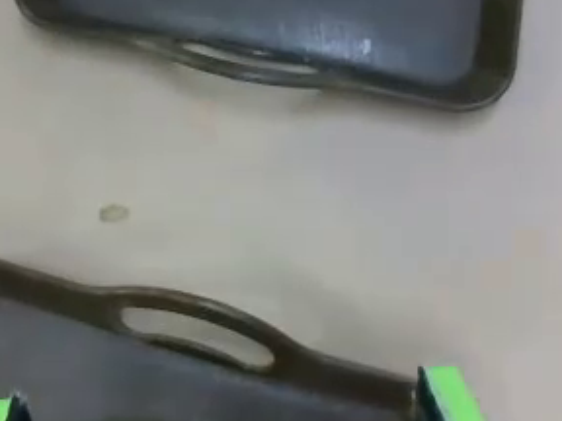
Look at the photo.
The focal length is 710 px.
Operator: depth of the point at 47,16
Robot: It's about 37.6cm away.
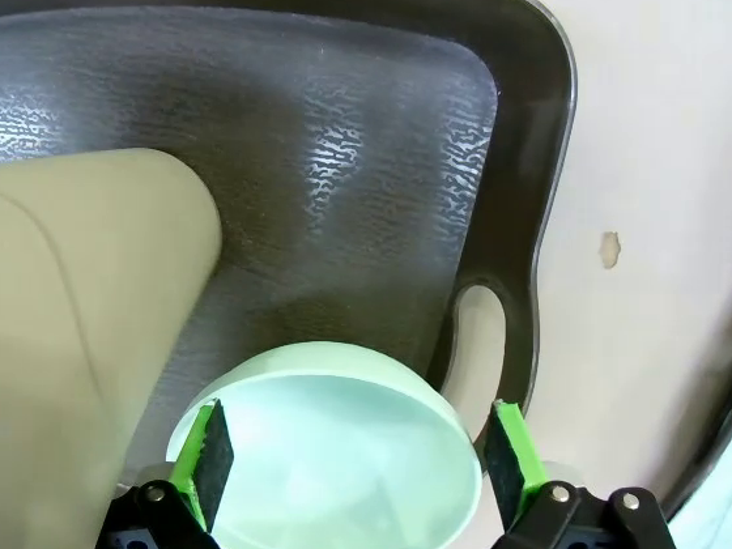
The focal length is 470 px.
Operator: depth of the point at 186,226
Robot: It's about 14.0cm away.
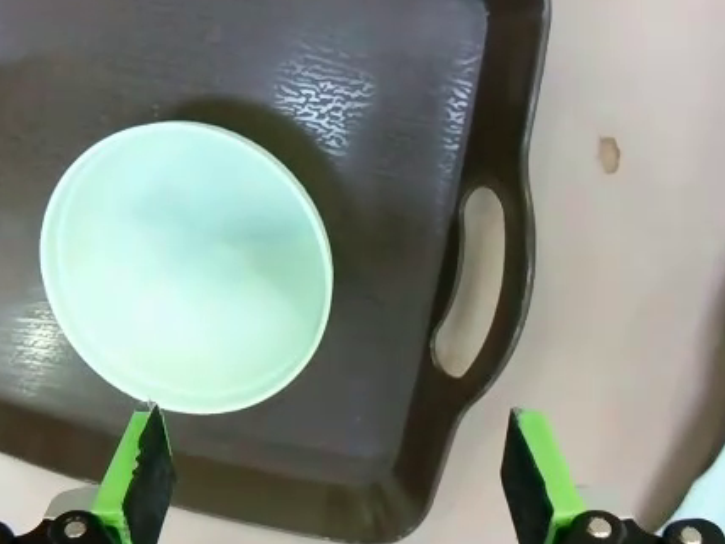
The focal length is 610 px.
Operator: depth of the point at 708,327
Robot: It's about 27.2cm away.
